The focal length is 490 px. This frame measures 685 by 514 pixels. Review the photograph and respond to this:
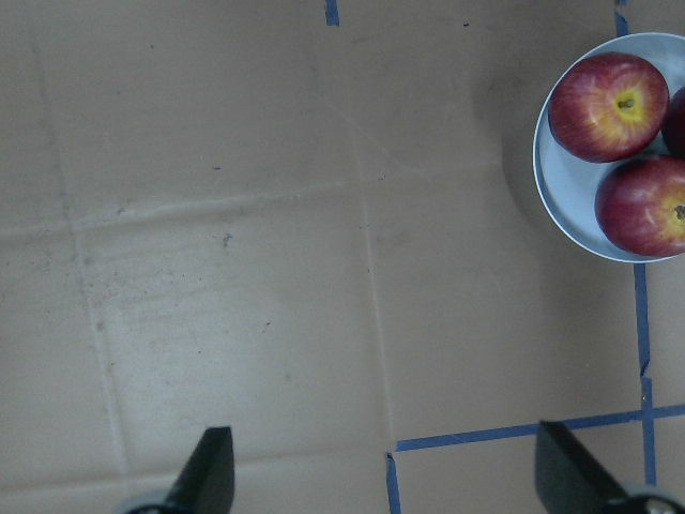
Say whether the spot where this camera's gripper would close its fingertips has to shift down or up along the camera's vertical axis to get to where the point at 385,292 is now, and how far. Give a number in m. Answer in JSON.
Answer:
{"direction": "up", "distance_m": 0.026}

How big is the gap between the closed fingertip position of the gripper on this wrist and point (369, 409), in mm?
296

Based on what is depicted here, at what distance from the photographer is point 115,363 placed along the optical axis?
43.9cm

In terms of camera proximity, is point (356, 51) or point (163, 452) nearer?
point (356, 51)

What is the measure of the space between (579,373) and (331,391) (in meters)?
0.222

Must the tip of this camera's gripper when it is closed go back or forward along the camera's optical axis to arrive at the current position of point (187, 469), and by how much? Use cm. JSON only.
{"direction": "back", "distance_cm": 4.0}

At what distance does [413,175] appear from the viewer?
1.383ft

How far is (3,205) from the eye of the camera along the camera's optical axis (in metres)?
0.424

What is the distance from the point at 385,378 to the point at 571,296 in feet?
0.584

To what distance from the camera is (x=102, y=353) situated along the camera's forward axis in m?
0.438

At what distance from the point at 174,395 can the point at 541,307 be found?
1.096ft

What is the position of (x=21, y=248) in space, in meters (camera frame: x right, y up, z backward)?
(-0.284, 0.004, -0.428)

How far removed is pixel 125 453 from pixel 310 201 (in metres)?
0.284

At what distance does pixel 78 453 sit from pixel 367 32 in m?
0.451

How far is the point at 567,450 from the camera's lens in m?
0.126

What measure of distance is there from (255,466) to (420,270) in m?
0.233

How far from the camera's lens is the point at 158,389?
0.442 metres

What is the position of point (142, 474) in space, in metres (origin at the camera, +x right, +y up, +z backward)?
(-0.188, -0.202, -0.451)

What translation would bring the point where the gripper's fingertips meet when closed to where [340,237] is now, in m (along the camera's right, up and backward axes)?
(-0.018, 0.074, -0.268)

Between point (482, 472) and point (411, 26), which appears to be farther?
point (482, 472)

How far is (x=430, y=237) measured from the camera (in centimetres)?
42.7

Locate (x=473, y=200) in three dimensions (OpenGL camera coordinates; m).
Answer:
(0.107, 0.045, -0.424)

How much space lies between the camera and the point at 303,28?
16.07 inches

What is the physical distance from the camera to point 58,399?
1.454 ft
